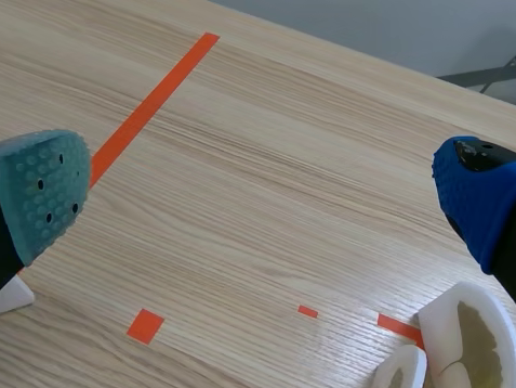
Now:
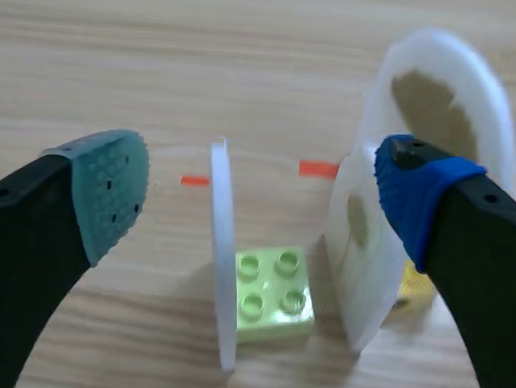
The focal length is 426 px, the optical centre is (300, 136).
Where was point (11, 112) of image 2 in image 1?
[188, 218]
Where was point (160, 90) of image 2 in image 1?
[289, 226]
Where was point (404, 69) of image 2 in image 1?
[469, 301]
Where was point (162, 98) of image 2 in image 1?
[290, 233]
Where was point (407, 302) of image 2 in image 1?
out of view
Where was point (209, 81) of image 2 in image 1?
[323, 226]
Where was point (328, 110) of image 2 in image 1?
[404, 273]
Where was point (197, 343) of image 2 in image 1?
out of view
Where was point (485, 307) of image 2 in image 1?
on the gripper
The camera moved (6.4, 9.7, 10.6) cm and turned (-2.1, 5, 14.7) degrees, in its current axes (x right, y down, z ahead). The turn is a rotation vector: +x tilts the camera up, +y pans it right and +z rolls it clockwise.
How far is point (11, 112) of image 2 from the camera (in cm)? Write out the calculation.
Same point in image 1: (188, 218)
Lens distortion: small
With the camera's turn undone = (188, 218) rotated by (2.1, -5, -14.7) degrees = (172, 235)
Parallax in x = 172 - 11 = 161 px
Pixels from centre = 172 - 300 = -128 px
Depth = (focal length * move right - pixels from centre * move ahead) / parallax = (426 * 6.4 - (-128) * 10.6) / 161 = (2726.4 - (-1356.8)) / 161 = 4083.2 / 161 = 25.4 cm
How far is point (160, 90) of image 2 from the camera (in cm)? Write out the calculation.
Same point in image 1: (289, 226)
Lens distortion: small
With the camera's turn undone = (289, 226) rotated by (2.1, -5, -14.7) degrees = (273, 215)
Parallax in y = 215 - 90 = 125 px
Pixels from centre = 215 - 136 = 79 px
Depth = (focal length * move down - pixels from centre * move ahead) / parallax = (426 * 9.7 - 79 * 10.6) / 125 = (4132.2 - 837.4) / 125 = 3294.8 / 125 = 26.4 cm
